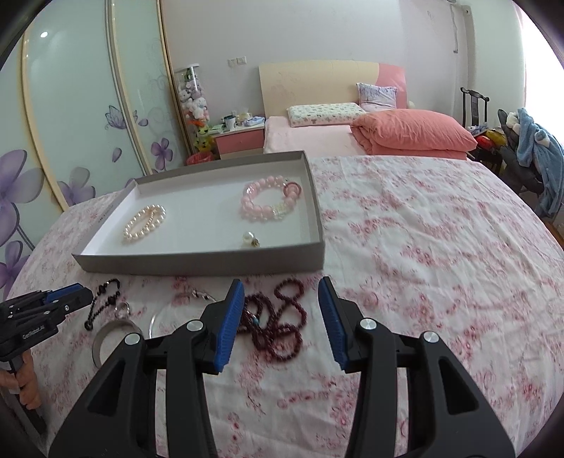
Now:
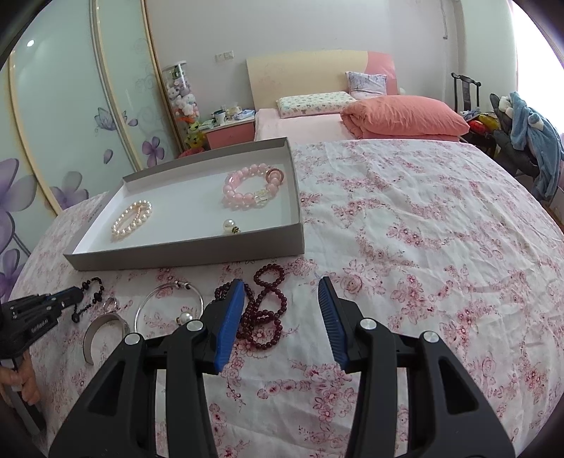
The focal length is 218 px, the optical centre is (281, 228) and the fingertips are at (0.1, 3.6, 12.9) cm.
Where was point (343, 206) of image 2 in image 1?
[359, 224]
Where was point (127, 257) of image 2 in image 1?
[140, 262]
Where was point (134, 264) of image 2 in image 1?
[147, 270]
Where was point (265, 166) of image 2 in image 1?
[283, 179]
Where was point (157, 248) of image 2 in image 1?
[173, 256]
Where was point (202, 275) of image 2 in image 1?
[220, 286]
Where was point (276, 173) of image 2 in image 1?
[294, 187]
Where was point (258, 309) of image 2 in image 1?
[279, 322]
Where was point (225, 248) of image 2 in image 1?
[245, 261]
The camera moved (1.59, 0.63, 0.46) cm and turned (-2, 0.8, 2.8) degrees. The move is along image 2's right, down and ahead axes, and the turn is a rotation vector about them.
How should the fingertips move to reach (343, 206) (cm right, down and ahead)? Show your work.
Same point in image 1: (359, 224)
Lens distortion: too large to triangulate
Depth by eye: about 22.5 cm
Right of the camera: about 6.6 cm
Down from the camera: about -2.4 cm
Offset = (right, down, depth) - fingertips = (6.6, -2.4, 22.5) - (0.1, 3.6, 12.9) = (6.5, -6.0, 9.6) cm
If I closed now, would that point be between the fingertips? no
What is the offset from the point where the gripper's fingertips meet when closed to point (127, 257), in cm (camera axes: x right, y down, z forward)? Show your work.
Same point in image 1: (140, 262)
Lens distortion: too large to triangulate
Depth by eye: about 18.0 cm
Right of the camera: about -15.8 cm
Down from the camera: about 2.9 cm
Offset = (right, down, depth) - fingertips = (-15.8, 2.9, 18.0) - (0.1, 3.6, 12.9) = (-15.9, -0.7, 5.1) cm
If I closed now, would that point be between the fingertips? no
